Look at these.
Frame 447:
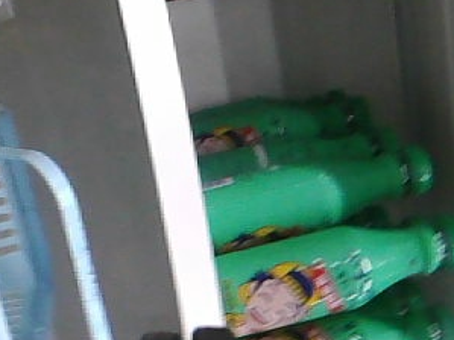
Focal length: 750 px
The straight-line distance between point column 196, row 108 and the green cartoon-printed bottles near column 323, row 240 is 292 mm.
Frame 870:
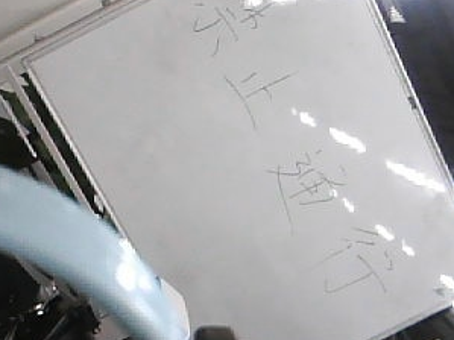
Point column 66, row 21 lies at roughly 2248 mm from the camera.
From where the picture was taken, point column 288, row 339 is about 2187 mm away.
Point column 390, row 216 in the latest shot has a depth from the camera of 2186 mm.
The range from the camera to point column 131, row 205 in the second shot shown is 2011 mm.
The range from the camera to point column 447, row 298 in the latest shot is 2263 mm.
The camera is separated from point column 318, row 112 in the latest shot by 2078 mm.
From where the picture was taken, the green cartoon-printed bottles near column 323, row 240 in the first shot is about 584 mm away.
